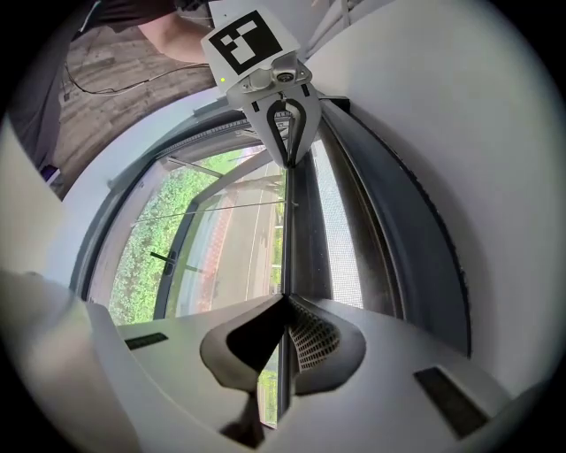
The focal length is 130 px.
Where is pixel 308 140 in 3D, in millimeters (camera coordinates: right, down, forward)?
(30, -117, 156)

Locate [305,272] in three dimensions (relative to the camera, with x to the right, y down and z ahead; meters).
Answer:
(0.018, 0.040, 0.116)

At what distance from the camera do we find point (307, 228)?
0.430 feet

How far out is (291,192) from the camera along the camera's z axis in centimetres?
15.0

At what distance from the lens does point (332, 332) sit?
54 millimetres

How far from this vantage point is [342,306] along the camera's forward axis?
0.230 feet

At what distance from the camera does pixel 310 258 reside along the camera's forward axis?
120mm

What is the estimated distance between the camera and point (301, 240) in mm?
127

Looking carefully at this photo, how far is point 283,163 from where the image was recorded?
17.6 cm

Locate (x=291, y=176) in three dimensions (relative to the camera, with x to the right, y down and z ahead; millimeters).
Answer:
(7, -67, 164)

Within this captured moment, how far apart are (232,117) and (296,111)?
0.382 metres

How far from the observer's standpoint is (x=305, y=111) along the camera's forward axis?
0.436 feet

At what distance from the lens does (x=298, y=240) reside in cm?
12.8
